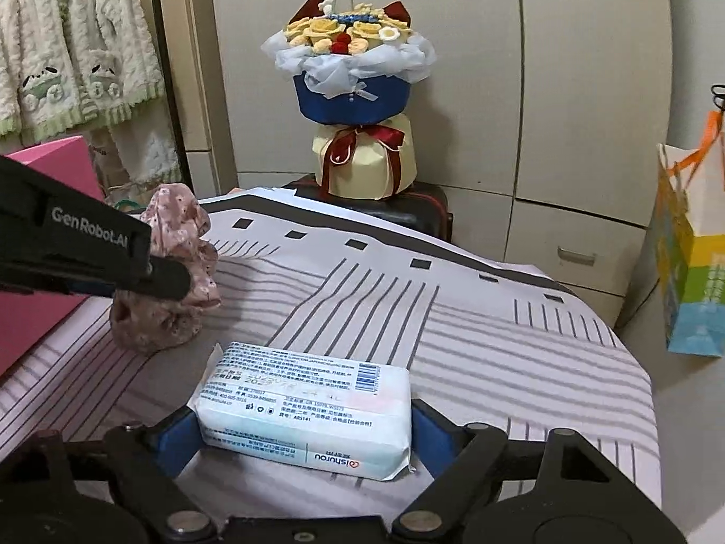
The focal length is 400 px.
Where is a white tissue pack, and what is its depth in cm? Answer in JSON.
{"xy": [298, 409], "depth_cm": 13.2}
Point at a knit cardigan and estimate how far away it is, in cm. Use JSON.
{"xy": [65, 55], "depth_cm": 73.0}
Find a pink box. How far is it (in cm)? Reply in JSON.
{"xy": [7, 322], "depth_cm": 20.5}
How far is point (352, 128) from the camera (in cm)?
62.9
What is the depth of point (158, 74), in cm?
92.4
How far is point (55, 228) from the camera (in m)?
0.093
